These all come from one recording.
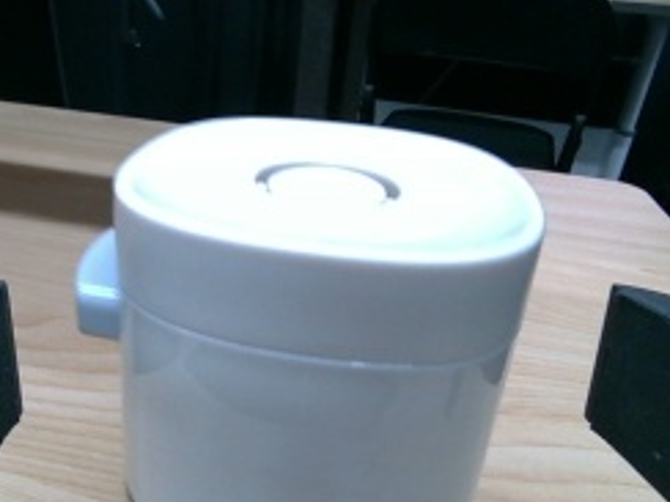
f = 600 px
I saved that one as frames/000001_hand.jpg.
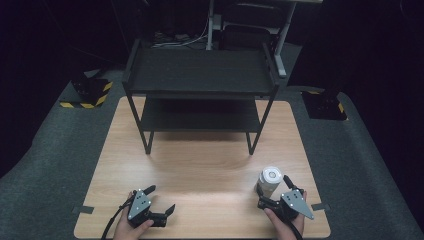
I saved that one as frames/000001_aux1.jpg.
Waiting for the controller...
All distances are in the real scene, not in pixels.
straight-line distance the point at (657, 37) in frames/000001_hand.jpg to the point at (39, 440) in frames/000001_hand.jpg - 1693 millimetres.
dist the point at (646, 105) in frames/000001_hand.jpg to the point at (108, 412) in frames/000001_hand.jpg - 1746 millimetres.
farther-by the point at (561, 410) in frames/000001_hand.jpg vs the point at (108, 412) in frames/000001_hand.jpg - 45 millimetres.
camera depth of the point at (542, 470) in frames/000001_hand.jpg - 245 millimetres.
